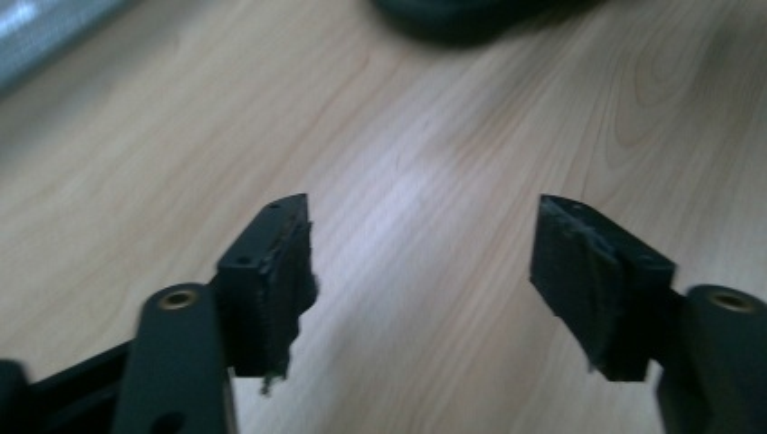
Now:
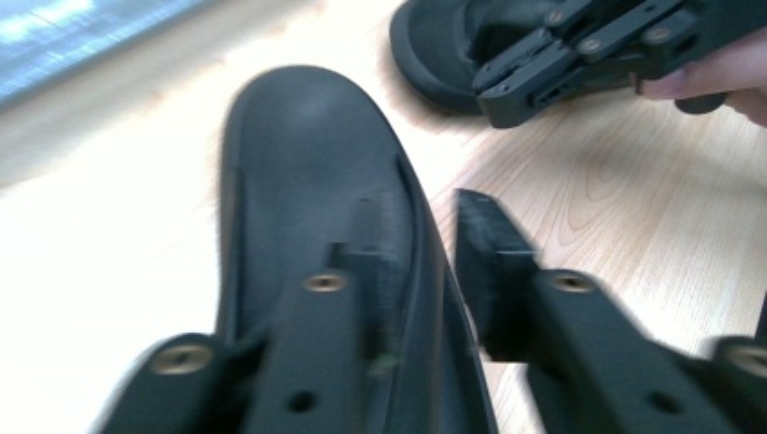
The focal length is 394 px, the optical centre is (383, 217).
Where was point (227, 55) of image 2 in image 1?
[181, 30]
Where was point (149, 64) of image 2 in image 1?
[100, 56]
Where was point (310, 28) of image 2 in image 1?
out of view
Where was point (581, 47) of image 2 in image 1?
moved
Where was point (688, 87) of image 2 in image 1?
moved
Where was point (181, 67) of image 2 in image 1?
[134, 53]
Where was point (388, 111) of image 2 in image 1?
[367, 52]
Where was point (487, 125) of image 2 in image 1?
[494, 42]
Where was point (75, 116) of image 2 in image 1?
[26, 122]
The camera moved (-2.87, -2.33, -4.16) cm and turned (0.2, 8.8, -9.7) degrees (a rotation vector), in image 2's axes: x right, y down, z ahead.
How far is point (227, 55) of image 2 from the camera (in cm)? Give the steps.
In image 1: (181, 30)
Lens distortion: small
Without the rotation = (181, 30) rotated by (-0.2, -8.8, 9.7) degrees = (137, -25)
Parallax in x = 137 - 227 = -90 px
Pixels from centre = 137 - 383 = -246 px
Depth = (focal length * move right - pixels from centre * move ahead) / parallax = (394 * (-2.87) - (-246) * (-4.16)) / (-90) = (-1130.78 - 1023.36) / (-90) = -2154.14 / (-90) = 23.9 cm
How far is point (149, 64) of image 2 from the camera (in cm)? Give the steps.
In image 1: (100, 56)
Lens distortion: small
Without the rotation = (100, 56) rotated by (-0.2, -8.8, 9.7) degrees = (34, -20)
Parallax in x = 34 - 149 = -115 px
Pixels from centre = 34 - 383 = -349 px
Depth = (focal length * move right - pixels from centre * move ahead) / parallax = (394 * (-2.87) - (-349) * (-4.16)) / (-115) = (-1130.78 - 1451.84) / (-115) = -2582.62 / (-115) = 22.5 cm
